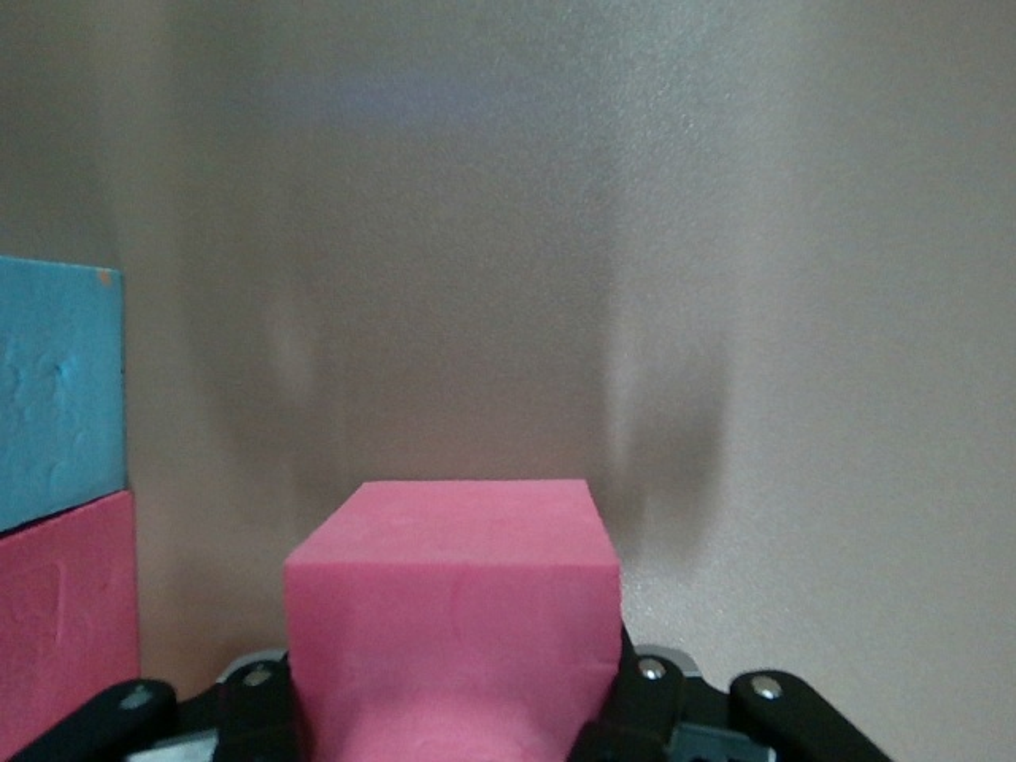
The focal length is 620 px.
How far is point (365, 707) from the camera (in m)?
0.105
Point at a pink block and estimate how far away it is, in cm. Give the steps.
Position in the image: (453, 607)
Edge pixels: (288, 621), (619, 621)
Span in the image = 619 − 288 = 331 px
Real span ≈ 5.7 cm
Distance from the camera = focal length × real span / span in the image = 620 × 5.7 / 331 = 10.7 cm
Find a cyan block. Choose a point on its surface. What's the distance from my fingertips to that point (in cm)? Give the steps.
Where the fingertips would meet: at (471, 607), depth ≈ 16.4 cm
Cyan block: at (61, 310), depth ≈ 14.8 cm
Forward = object depth − fingertip depth = 14.8 − 16.4 = -1.6 cm
Right of the fingertips ≈ -9.9 cm
Down from the fingertips ≈ -7.8 cm
Straight-line distance = √(forward² + right² + down²) = √((-1.6)² + (-9.9)² + (-7.8)²) = 12.7 cm
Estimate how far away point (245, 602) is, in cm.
17.5
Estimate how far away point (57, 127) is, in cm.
16.6
